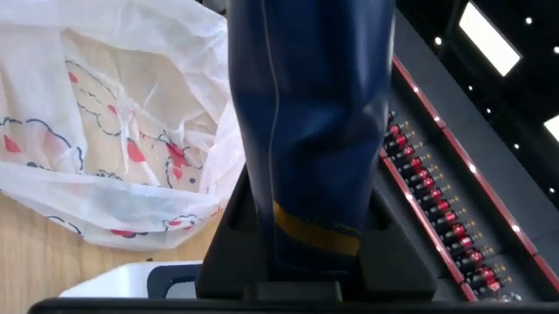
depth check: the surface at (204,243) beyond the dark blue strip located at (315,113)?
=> yep
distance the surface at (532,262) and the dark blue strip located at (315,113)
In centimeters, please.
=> About 187 cm.
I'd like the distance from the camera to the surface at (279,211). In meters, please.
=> Its depth is about 0.06 m.
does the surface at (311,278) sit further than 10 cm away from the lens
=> nope
